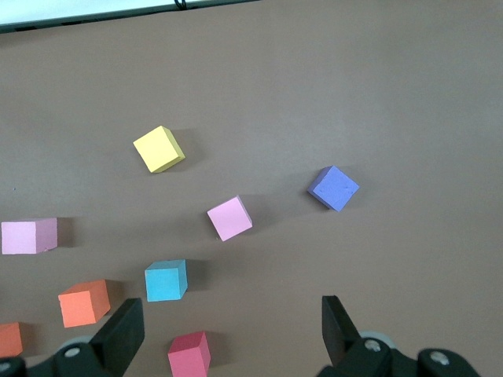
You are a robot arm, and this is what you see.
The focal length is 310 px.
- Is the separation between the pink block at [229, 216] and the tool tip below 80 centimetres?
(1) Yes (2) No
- 1
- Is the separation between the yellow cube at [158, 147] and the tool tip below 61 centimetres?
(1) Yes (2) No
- 1
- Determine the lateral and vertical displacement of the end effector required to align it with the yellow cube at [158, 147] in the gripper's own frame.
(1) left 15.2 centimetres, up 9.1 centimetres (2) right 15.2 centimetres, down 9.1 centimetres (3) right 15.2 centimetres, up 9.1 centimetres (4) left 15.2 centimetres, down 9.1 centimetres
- 1
